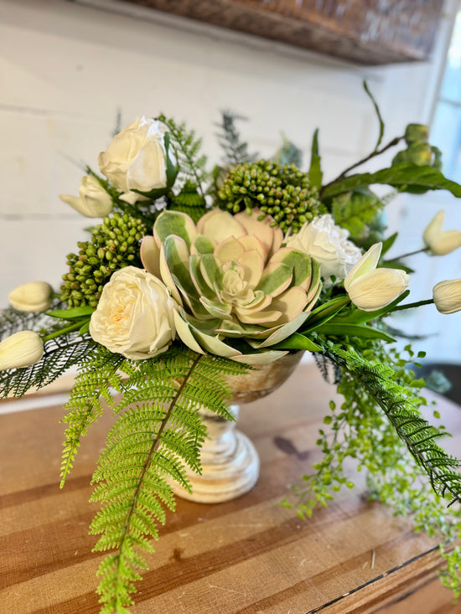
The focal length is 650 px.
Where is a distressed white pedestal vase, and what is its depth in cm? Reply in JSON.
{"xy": [230, 442], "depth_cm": 86.4}
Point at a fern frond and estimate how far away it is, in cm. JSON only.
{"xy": [150, 457], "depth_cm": 59.1}
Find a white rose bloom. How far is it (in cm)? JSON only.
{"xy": [134, 315], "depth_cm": 61.1}
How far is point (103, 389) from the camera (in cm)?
64.0
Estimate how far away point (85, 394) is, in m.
0.640
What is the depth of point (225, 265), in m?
0.693
